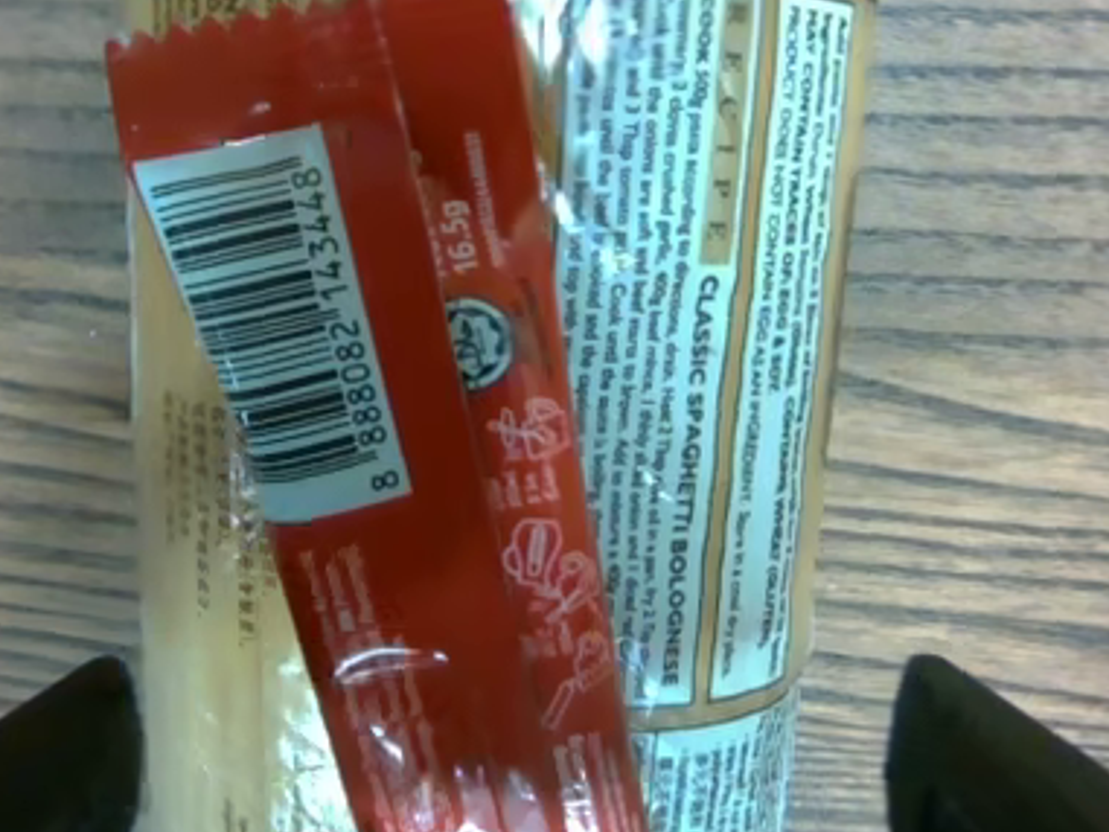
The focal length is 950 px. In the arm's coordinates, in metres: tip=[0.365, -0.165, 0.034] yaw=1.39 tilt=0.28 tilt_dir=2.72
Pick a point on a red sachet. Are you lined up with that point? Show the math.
Red sachet: at (443, 612)
Going straight down, the gripper lands at: (492, 712)
Error right in the image ≈ -0.004 m
Error up in the image ≈ 0.011 m
Image right, in the arm's axes = (cos(yaw), sin(yaw)) = (cos(1.39), sin(1.39)) = (0.180, 0.984)
Image up, in the arm's axes = (-sin(yaw), cos(yaw)) = (-0.984, 0.180)
Move = error right × image right + error up × image up = -0.004 × (0.180, 0.984) + 0.011 × (-0.984, 0.180) = (-0.012, -0.002) m
Target = tip + move = (0.365, -0.165) + (-0.012, -0.002) = (0.353, -0.167) m
Length of the move = √((-0.012)² + (-0.002)²) = 0.012 m
Lined up (within 0.02 m)? 0.012 < 0.02, so yes
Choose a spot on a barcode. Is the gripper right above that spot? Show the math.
Barcode: at (251, 321)
Going straight down, the gripper lands at: (492, 712)
Error right in the image ≈ -0.022 m
Error up in the image ≈ 0.040 m
Image right, in the arm's axes = (cos(yaw), sin(yaw)) = (cos(1.39), sin(1.39)) = (0.180, 0.984)
Image up, in the arm's axes = (-sin(yaw), cos(yaw)) = (-0.984, 0.180)
Move = error right × image right + error up × image up = -0.022 × (0.180, 0.984) + 0.040 × (-0.984, 0.180) = (-0.043, -0.014) m
Target = tip + move = (0.365, -0.165) + (-0.043, -0.014) = (0.322, -0.179) m
Length of the move = √((-0.043)² + (-0.014)²) = 0.045 m
Lined up (within 0.02 m)? 0.045 ≥ 0.02, so no
